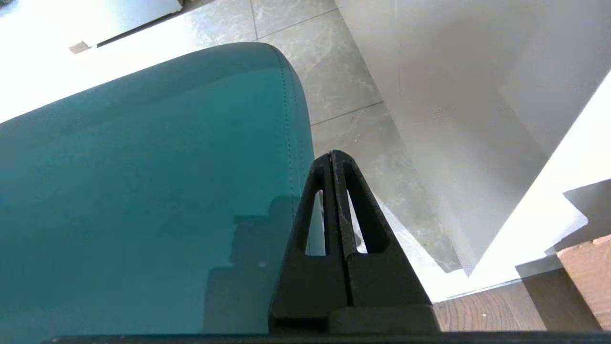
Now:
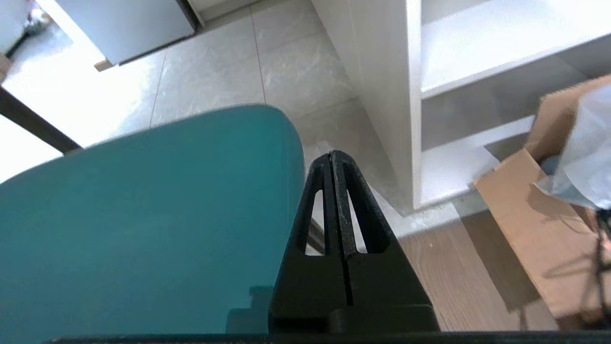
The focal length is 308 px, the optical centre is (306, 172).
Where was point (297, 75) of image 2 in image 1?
[305, 67]
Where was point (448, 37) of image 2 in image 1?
out of view
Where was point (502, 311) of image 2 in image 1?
out of view
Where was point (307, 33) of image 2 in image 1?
[316, 14]
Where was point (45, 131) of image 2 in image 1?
out of view
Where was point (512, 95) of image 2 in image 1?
out of view
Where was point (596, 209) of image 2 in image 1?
out of view
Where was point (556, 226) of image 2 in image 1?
out of view
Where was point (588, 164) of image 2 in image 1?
out of view
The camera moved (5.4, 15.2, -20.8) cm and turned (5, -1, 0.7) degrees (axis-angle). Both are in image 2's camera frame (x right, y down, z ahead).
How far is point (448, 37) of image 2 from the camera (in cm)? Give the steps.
Match in image 1: out of view, so can't triangulate
Depth ≈ 54.6 cm
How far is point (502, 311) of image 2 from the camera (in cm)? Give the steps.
Match in image 1: out of view, so can't triangulate
Depth ≈ 66.6 cm
